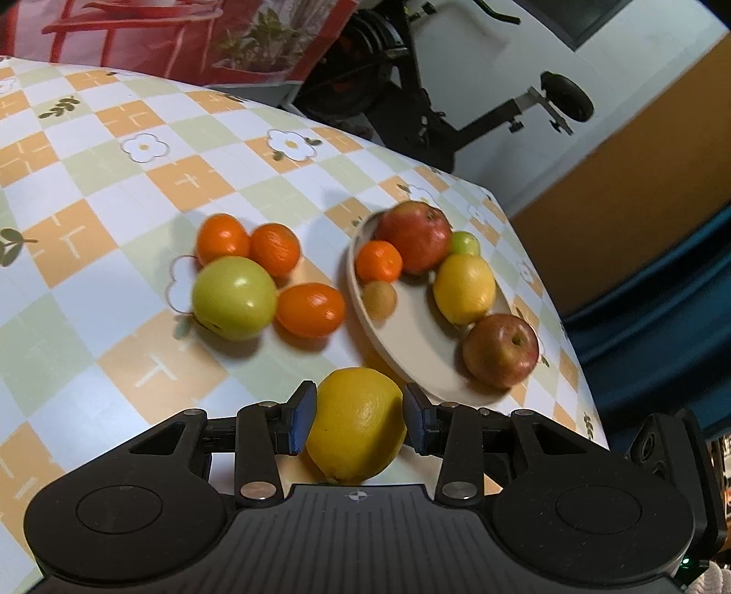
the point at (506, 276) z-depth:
44.4 cm
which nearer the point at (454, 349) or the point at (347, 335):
The point at (347, 335)
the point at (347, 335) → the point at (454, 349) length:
10.6 cm
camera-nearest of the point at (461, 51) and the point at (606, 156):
The point at (606, 156)
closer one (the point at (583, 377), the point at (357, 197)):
The point at (357, 197)
